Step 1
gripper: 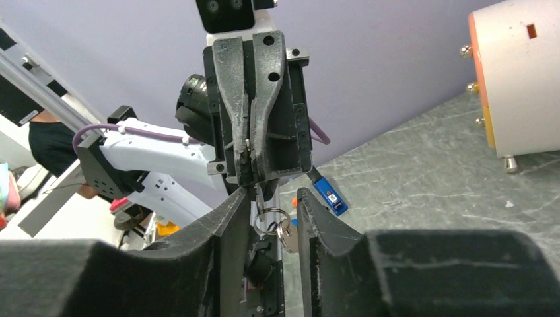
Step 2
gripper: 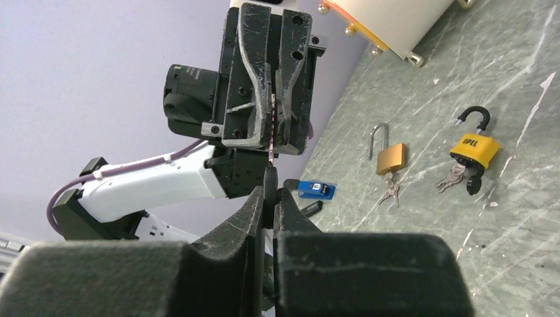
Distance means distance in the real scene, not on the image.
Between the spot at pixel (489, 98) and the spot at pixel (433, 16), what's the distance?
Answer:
0.200 m
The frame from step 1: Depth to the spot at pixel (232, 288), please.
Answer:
0.094 m
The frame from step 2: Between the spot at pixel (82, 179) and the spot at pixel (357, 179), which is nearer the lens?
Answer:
The spot at pixel (82, 179)
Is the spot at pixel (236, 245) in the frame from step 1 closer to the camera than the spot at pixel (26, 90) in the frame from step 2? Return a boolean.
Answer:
True
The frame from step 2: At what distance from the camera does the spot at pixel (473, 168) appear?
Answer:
0.380 m
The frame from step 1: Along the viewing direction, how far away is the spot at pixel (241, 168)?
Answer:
0.134 m
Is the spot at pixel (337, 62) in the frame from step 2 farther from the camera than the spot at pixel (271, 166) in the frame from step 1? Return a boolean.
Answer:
True
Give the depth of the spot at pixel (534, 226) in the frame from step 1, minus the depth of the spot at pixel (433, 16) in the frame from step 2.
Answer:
-0.084 m
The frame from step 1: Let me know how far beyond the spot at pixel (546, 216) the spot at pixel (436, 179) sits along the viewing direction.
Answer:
0.147 m
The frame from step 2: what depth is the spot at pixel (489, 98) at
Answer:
0.404 m
